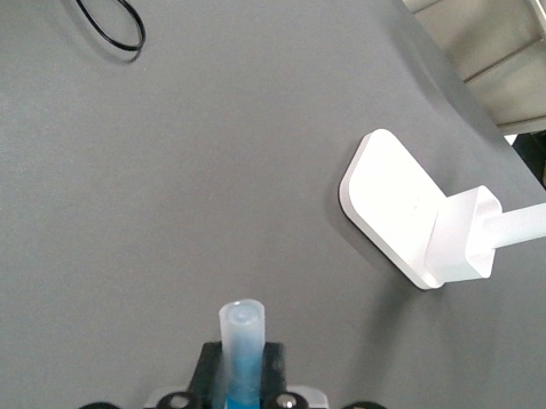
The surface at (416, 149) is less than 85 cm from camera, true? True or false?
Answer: true
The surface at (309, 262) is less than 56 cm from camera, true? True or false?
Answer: true
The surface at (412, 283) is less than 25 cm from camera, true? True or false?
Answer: false
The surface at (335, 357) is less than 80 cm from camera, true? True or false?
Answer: true
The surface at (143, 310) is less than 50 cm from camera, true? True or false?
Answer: true
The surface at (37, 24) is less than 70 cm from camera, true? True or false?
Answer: true
